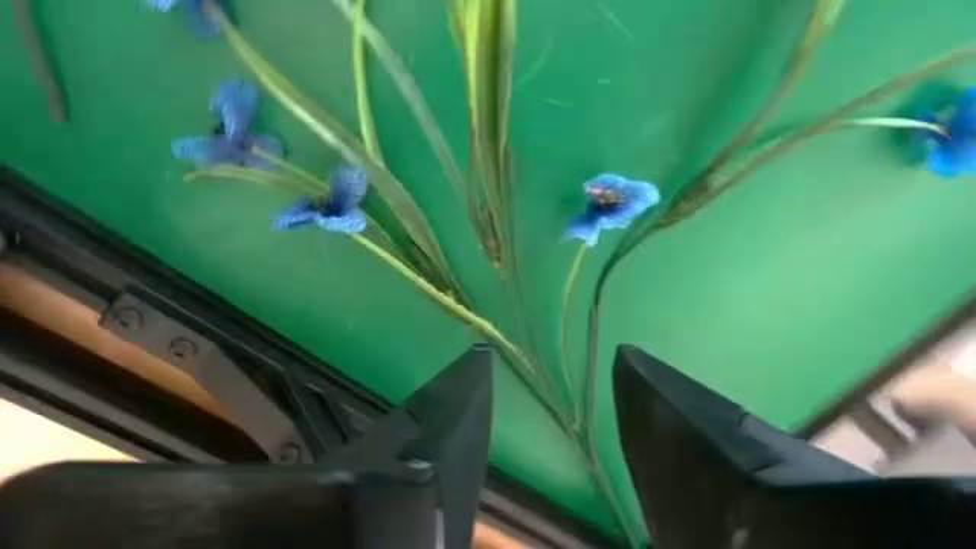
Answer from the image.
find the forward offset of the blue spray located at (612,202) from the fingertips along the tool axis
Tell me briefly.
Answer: Still 3.8 in.
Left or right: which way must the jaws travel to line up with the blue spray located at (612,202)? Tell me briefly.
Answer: Confirmed: right.
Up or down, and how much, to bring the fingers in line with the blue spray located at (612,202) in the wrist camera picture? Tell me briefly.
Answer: Just 0.7 in up.
